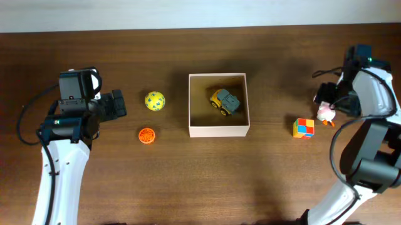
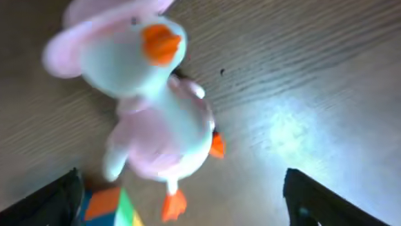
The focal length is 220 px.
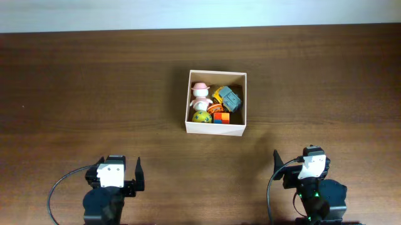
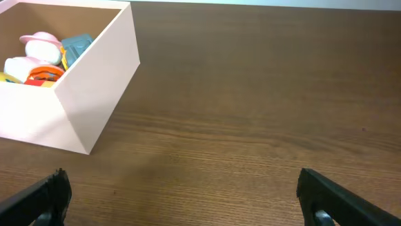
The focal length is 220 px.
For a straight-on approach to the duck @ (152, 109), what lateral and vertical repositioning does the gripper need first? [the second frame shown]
Left 12 millimeters; up 25 millimeters
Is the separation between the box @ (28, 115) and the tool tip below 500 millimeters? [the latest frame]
Yes
